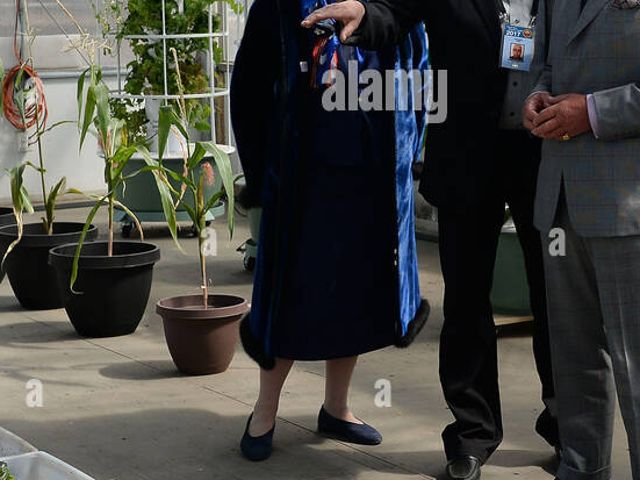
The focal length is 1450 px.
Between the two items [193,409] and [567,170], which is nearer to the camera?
[567,170]

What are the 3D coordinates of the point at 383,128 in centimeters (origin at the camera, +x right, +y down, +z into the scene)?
(16, -28, 359)

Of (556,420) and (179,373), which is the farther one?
(179,373)

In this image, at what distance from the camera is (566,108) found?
2843 millimetres

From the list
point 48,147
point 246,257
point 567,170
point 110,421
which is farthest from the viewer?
point 48,147

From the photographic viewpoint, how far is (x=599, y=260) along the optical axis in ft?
9.77

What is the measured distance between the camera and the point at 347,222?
3640mm

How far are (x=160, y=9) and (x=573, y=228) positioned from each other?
474 cm

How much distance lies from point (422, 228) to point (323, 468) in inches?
155

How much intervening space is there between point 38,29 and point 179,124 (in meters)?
3.95

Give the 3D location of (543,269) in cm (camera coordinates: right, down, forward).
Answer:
(51, 7, 328)

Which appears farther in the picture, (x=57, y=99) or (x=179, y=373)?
(x=57, y=99)

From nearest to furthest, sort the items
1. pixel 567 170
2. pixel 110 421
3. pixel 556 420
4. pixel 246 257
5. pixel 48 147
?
pixel 567 170 < pixel 556 420 < pixel 110 421 < pixel 246 257 < pixel 48 147

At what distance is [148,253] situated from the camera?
17.5 feet

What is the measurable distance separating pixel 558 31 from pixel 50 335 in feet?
9.68

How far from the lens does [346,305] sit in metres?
3.68

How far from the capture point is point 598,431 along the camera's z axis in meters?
3.29

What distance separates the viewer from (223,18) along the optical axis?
8.33m

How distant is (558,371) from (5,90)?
5.93 meters

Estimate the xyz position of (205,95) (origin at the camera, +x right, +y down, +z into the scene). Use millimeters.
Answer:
(-518, -650, 6532)

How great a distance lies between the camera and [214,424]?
4.22m

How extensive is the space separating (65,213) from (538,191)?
18.3ft

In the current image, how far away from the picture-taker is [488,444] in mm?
3597
